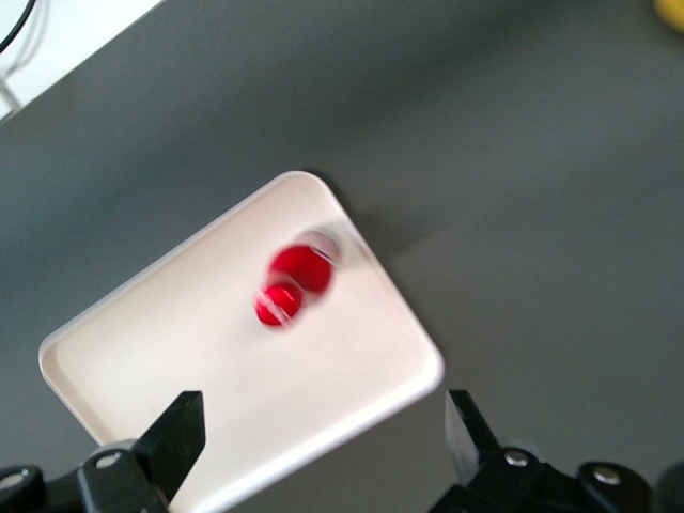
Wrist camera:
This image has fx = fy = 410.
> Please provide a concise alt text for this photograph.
A small red and clear bottle-like object rests on a pale tray on a grey surface, with black gripper jaws at the lower edge.
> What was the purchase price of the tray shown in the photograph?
The price of the tray cannot be determined from the photograph.
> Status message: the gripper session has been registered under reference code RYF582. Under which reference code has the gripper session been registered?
RYF582
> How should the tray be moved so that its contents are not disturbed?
The tray should be kept level and moved slowly so that the item on it does not roll or slide off.
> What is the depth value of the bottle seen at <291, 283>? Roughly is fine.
312 mm
